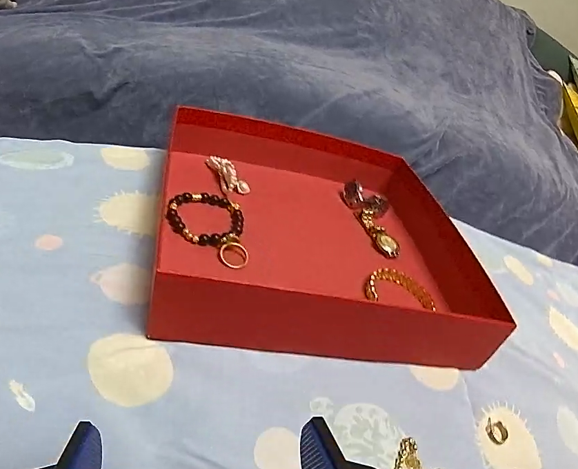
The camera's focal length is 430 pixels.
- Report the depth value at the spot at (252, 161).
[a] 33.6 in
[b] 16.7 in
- b
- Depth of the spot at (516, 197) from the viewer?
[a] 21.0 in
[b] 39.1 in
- b
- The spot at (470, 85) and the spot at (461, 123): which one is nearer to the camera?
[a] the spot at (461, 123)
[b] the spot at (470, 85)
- a
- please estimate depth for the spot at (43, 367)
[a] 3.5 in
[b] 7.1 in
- b
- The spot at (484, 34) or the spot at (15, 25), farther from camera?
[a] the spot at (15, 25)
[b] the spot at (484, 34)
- b
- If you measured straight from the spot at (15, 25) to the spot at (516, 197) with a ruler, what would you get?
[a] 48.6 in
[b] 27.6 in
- a
